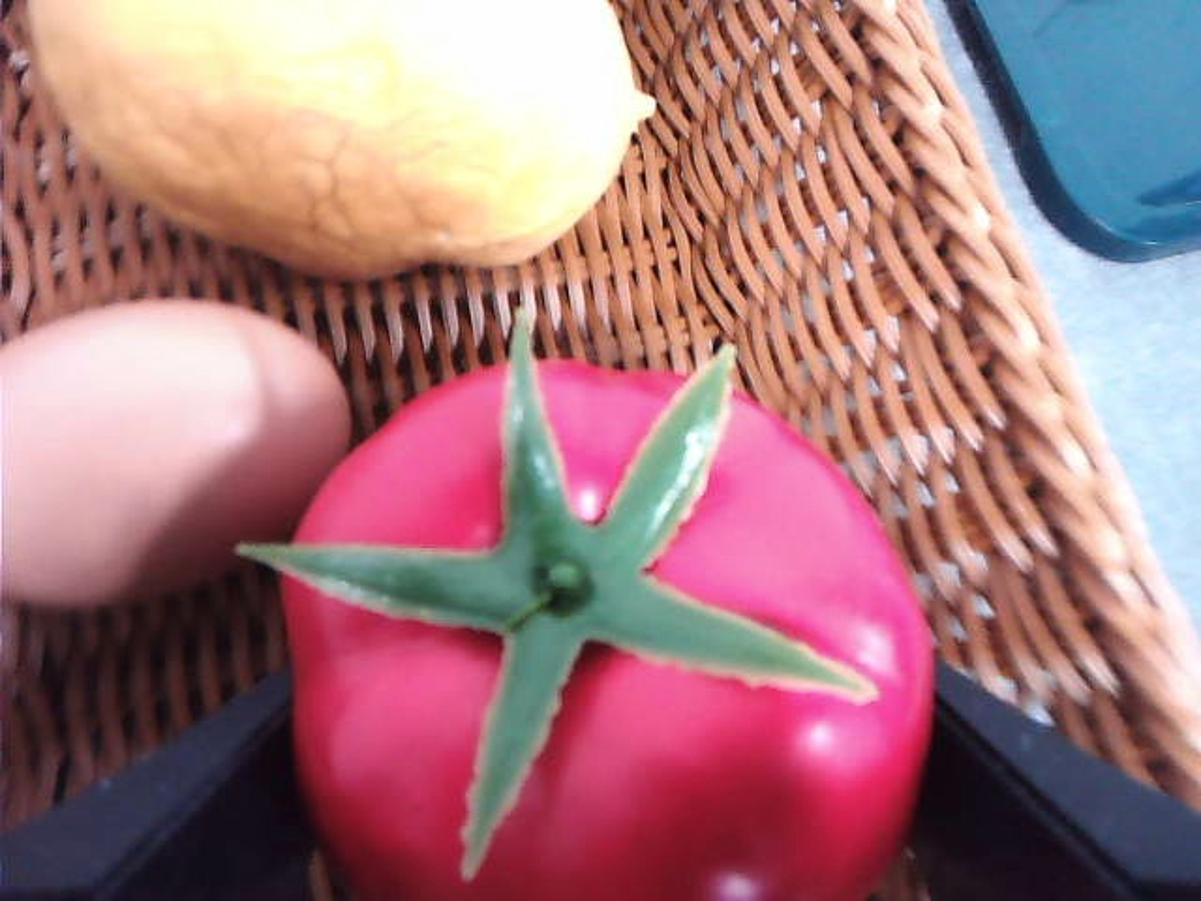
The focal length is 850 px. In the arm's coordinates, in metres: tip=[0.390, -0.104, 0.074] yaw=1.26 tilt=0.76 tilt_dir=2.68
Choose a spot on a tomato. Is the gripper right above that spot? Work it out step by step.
Tomato: at (751, 751)
Where the gripper would land: (621, 656)
Offset right in the picture: about 0.006 m
Offset up in the picture: about -0.016 m
Picture right, in the arm's axes = (cos(yaw), sin(yaw)) = (cos(1.26), sin(1.26)) = (0.306, 0.952)
Picture up, in the arm's axes = (-sin(yaw), cos(yaw)) = (-0.952, 0.306)
Move = offset right * picture right + offset up * picture up = 0.006 * (0.306, 0.952) + (-0.016) * (-0.952, 0.306) = (0.017, 0.001) m
New position = tip + move = (0.390, -0.104) + (0.017, 0.001) = (0.407, -0.103) m
Length of the move = sqrt(0.017^2 + 0.001^2) = 0.017 m
Lined up (within 0.02 m)? 0.017 < 0.02, so yes
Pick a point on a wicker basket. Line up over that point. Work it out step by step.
Wicker basket: at (903, 282)
Where the gripper would land: (621, 656)
Offset right in the picture: about 0.046 m
Offset up in the picture: about 0.059 m
Picture right, in the arm's axes = (cos(yaw), sin(yaw)) = (cos(1.26), sin(1.26)) = (0.306, 0.952)
Picture up, in the arm's axes = (-sin(yaw), cos(yaw)) = (-0.952, 0.306)
Move = offset right * picture right + offset up * picture up = 0.046 * (0.306, 0.952) + 0.059 * (-0.952, 0.306) = (-0.042, 0.062) m
New position = tip + move = (0.390, -0.104) + (-0.042, 0.062) = (0.348, -0.042) m
Length of the move = sqrt((-0.042)^2 + 0.062^2) = 0.075 m
Lined up already (within 0.02 m)? 0.075 >= 0.02, so no
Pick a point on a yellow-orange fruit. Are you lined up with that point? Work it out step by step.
Yellow-orange fruit: at (338, 115)
Where the gripper would land: (621, 656)
Offset right in the picture: about -0.043 m
Offset up in the picture: about 0.072 m
Picture right, in the arm's axes = (cos(yaw), sin(yaw)) = (cos(1.26), sin(1.26)) = (0.306, 0.952)
Picture up, in the arm's axes = (-sin(yaw), cos(yaw)) = (-0.952, 0.306)
Move = offset right * picture right + offset up * picture up = -0.043 * (0.306, 0.952) + 0.072 * (-0.952, 0.306) = (-0.082, -0.019) m
New position = tip + move = (0.390, -0.104) + (-0.082, -0.019) = (0.308, -0.123) m
Length of the move = sqrt((-0.082)^2 + (-0.019)^2) = 0.084 m
Lined up (within 0.02 m)? 0.084 >= 0.02, so no
